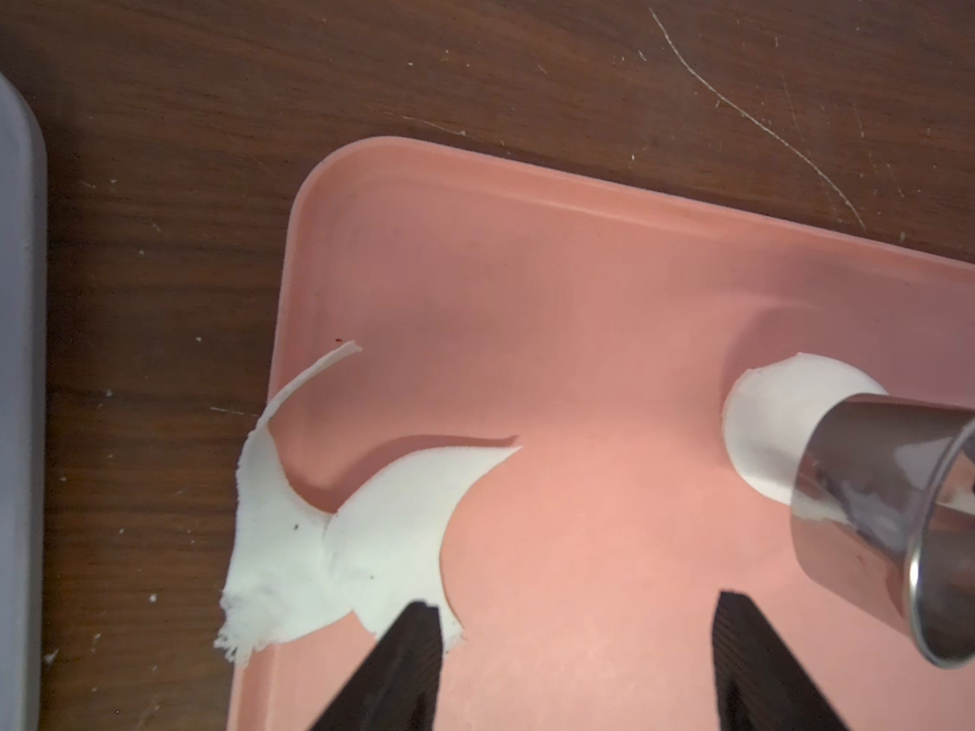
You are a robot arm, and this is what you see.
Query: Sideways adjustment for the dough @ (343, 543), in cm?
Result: left 7.1
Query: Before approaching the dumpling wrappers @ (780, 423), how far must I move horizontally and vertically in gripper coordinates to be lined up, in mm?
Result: right 89 / down 26
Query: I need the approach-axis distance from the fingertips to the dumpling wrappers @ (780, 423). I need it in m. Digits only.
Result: 0.089
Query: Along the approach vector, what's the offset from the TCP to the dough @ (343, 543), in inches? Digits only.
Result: 2.0
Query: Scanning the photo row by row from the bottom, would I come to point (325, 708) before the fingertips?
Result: yes
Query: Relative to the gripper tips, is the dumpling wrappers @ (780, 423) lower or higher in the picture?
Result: higher
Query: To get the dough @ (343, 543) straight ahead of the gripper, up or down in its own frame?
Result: down
